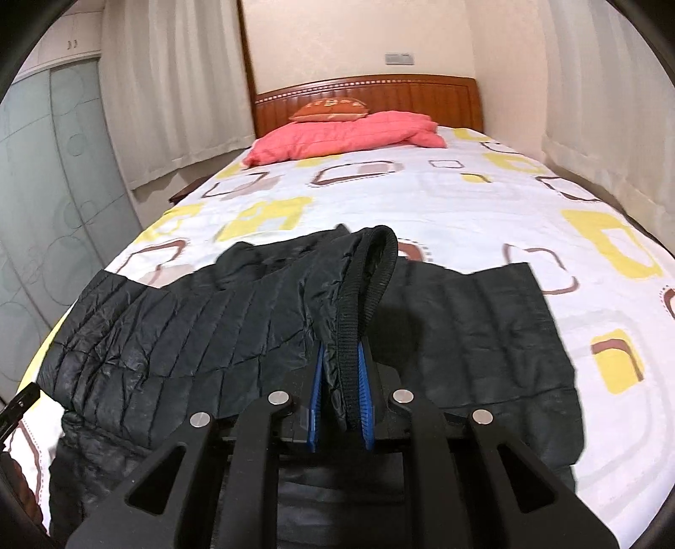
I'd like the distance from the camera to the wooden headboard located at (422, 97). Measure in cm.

115.0 cm

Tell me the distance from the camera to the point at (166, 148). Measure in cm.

135.5 cm

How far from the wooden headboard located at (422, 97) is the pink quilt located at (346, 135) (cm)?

65.7 cm

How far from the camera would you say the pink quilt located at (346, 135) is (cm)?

95.3 cm

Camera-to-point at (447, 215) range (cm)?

42.2 cm

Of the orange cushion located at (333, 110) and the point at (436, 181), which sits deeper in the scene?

The orange cushion located at (333, 110)

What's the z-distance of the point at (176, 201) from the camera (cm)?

133.4 cm

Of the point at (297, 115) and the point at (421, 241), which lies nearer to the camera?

The point at (421, 241)

